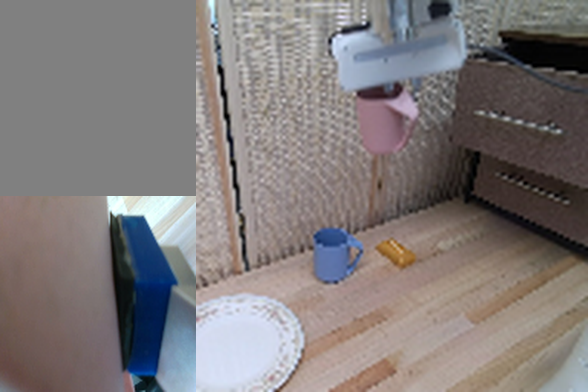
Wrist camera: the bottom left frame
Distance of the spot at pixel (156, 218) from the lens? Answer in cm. about 49.1 cm
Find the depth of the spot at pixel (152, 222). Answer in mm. about 495 mm
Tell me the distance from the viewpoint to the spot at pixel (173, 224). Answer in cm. about 50.8 cm
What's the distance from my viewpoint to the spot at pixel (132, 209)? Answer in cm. about 47.0 cm
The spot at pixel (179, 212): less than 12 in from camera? no
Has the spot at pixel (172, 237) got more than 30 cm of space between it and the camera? yes
